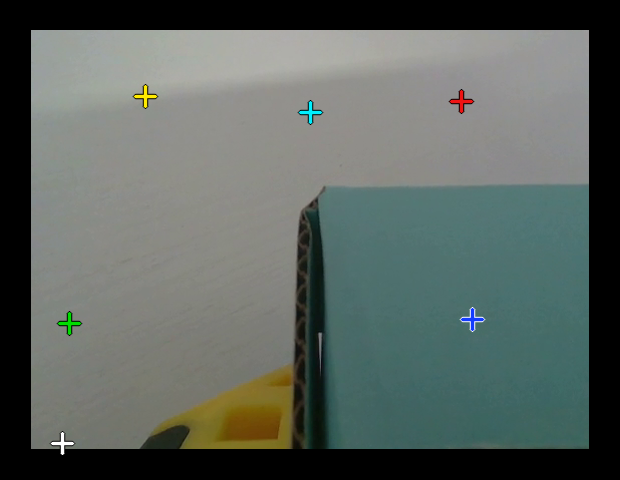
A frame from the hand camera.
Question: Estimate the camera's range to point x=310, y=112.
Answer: Estimated at 0.168 meters.

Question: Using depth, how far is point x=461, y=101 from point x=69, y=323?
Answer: Around 0.213 meters, point to point.

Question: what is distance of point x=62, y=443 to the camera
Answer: About 0.104 meters.

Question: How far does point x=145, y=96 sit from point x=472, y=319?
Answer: Around 0.128 meters.

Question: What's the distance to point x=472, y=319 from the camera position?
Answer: Looks like 0.065 meters.

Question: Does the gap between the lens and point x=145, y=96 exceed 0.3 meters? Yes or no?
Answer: No.

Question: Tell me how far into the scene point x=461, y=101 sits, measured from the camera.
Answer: Its depth is about 0.218 meters.

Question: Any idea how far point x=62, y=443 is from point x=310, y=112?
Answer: I'd say 0.143 meters.

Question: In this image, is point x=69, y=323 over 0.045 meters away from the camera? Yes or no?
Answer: Yes.

